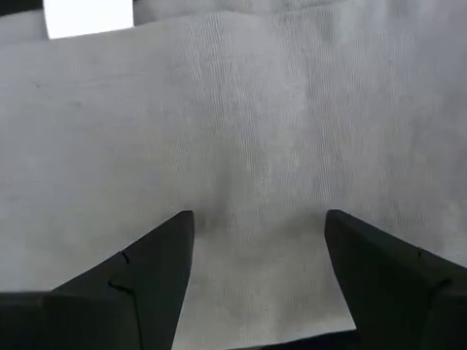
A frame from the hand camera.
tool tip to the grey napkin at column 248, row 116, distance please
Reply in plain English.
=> Straight-line range from the fingertips to the grey napkin at column 248, row 116: 4.0 centimetres.
